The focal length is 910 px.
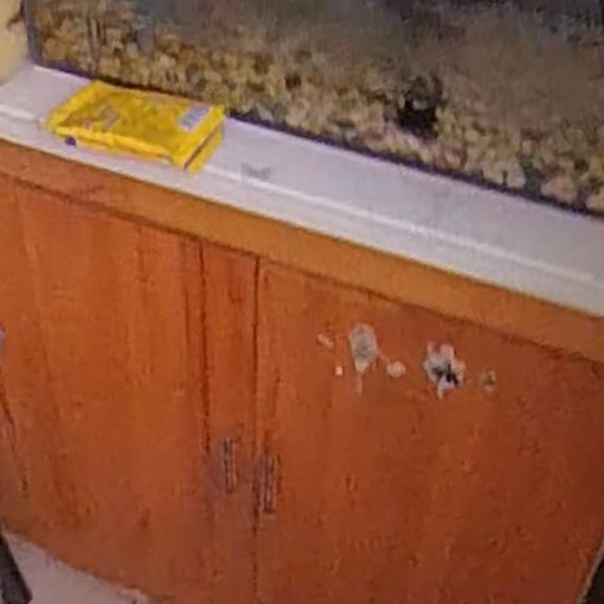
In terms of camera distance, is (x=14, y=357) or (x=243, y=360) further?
(x=14, y=357)

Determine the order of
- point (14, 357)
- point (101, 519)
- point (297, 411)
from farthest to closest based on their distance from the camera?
point (101, 519) → point (14, 357) → point (297, 411)

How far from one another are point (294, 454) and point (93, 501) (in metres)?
0.358

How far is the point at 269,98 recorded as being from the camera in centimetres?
69.9

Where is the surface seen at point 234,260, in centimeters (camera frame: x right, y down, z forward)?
(-5.8, -3.6, 77.6)

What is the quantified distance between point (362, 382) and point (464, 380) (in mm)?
89

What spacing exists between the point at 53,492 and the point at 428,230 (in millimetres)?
749

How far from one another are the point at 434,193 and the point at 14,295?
54.3cm

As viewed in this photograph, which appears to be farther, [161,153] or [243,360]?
[243,360]

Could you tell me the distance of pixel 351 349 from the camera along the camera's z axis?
759 millimetres

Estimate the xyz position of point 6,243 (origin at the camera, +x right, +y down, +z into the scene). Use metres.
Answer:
(-0.300, -0.060, 0.920)

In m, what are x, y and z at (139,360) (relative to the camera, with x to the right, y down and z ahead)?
(-0.173, 0.062, 0.978)

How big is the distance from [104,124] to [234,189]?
0.108 metres

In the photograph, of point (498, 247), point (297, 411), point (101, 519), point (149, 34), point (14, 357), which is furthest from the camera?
point (101, 519)

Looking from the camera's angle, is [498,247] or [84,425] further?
[84,425]

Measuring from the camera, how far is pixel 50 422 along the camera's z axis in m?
1.116

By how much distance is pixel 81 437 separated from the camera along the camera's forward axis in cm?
111.0

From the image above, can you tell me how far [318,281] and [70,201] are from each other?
0.247 metres

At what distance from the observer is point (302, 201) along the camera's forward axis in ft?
2.084

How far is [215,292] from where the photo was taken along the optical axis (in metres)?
0.830

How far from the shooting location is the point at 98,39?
0.733 meters

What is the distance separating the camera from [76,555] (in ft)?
3.954

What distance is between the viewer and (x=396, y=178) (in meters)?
0.647
